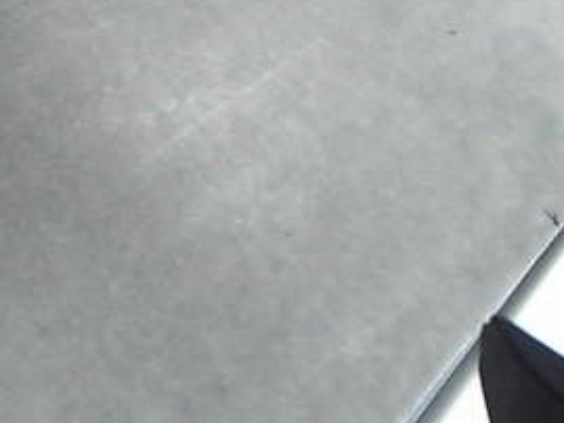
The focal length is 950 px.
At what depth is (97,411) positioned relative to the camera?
0.331m

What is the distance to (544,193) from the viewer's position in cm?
48.8

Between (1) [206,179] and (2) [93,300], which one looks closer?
(2) [93,300]

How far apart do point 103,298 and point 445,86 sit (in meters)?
0.221

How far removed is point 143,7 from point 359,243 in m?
0.139

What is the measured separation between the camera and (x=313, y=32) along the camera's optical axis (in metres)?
0.451

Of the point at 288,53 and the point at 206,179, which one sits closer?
the point at 206,179

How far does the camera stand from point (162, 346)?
0.352 m

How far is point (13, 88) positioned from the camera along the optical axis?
1.177 feet

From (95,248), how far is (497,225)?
0.670 ft

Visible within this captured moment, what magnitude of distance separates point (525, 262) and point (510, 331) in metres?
0.355

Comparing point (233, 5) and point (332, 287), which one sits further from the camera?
point (233, 5)

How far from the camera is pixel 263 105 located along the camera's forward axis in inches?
16.46

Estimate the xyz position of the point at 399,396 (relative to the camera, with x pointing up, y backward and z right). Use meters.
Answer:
(-0.074, -0.398, 0.047)

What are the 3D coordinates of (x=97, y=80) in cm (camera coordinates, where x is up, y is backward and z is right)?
(5.3, -37.9, -7.5)

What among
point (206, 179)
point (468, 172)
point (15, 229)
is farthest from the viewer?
point (468, 172)

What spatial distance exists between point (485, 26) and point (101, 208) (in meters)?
0.258

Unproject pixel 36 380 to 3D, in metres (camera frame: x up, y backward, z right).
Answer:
(-0.057, -0.324, -0.083)

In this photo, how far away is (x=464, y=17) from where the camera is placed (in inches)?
20.16

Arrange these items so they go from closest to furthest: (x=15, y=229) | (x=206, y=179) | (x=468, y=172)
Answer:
1. (x=15, y=229)
2. (x=206, y=179)
3. (x=468, y=172)

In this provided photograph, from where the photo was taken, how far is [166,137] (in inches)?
15.22

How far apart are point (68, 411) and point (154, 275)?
0.199ft

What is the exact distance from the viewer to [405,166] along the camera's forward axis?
1.470 feet
